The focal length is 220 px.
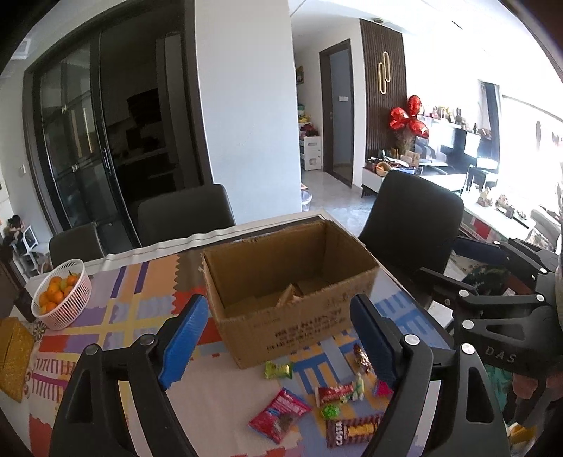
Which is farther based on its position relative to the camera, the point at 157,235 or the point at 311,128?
the point at 311,128

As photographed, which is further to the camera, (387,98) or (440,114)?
(440,114)

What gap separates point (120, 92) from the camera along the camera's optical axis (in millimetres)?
2041

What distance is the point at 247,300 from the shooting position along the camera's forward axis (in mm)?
416

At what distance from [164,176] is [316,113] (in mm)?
2681

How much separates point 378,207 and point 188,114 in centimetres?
122.9

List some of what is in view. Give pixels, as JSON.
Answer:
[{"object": "brown Costa pack", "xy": [352, 430]}]

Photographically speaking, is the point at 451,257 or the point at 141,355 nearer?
the point at 141,355

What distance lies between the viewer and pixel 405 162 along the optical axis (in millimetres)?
2164

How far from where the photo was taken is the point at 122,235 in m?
1.45

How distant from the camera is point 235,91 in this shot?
1.06 meters

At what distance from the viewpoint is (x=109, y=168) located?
44.04 inches

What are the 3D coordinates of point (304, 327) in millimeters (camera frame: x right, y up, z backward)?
(36, -125, -285)

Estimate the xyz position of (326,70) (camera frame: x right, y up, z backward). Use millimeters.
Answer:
(757, 2675, -2601)

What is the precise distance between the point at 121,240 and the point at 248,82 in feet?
5.07

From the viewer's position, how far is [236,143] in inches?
48.76

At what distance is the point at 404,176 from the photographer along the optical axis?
0.71 m

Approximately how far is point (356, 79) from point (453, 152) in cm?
213.7
